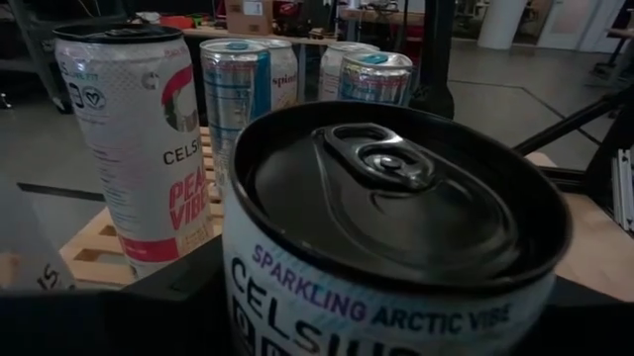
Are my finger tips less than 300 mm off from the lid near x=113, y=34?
Yes
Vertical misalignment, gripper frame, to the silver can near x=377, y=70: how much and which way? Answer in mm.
up: 52
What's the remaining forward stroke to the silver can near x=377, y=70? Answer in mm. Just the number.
132
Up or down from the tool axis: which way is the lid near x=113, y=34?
up
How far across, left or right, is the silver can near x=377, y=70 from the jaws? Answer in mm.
right: 29
